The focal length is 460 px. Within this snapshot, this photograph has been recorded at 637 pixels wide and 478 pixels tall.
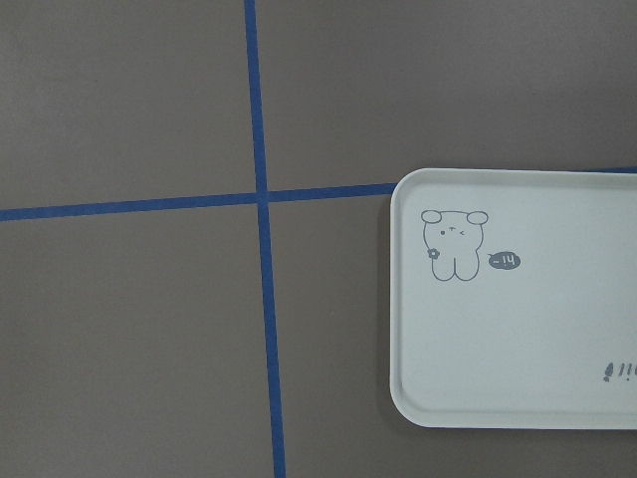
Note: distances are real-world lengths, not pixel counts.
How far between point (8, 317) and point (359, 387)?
1.021 ft

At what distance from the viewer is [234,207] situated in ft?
1.357

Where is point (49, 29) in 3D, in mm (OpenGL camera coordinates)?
(-250, 197, -427)

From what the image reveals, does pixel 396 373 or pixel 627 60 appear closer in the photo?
pixel 396 373

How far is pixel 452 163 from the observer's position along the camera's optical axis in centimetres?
42.2

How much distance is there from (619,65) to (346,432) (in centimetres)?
42.1

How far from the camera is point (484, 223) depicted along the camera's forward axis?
16.31 inches

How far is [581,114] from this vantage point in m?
0.428

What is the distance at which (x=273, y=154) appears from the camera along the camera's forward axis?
419 millimetres

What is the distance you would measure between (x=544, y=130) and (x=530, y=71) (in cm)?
5.8

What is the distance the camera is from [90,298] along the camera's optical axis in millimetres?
404

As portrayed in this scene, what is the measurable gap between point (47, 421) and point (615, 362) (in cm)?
49.4

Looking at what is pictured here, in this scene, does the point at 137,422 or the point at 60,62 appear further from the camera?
the point at 60,62

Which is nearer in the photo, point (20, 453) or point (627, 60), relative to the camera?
point (20, 453)

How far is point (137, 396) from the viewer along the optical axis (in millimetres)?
397

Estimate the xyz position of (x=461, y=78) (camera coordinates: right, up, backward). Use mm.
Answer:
(132, 152, -429)

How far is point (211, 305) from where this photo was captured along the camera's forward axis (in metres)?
0.405

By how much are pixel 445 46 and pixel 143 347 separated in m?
0.385

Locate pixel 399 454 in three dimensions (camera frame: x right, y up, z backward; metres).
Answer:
(0.069, -0.182, -0.395)

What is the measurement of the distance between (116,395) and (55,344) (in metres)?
0.070

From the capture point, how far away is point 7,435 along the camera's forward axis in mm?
391
